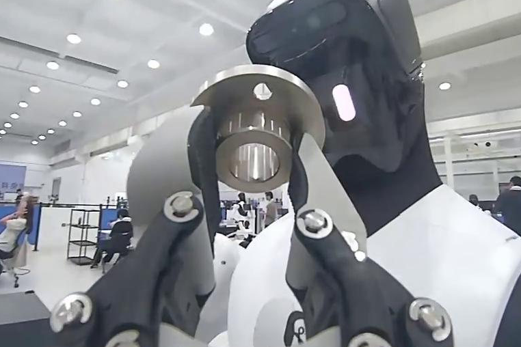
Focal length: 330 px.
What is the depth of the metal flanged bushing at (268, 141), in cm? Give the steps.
Real span ≈ 5.2 cm
Opposite edges: (242, 66), (283, 183)
Span in pixels = √((283 - 242)² + (183 - 66)²) = 124 px
Depth = focal length × real span / span in pixels = 330 × 5.2 / 124 = 13.8 cm
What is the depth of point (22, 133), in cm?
737.2
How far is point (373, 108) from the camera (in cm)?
31.8
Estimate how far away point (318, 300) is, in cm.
8.6
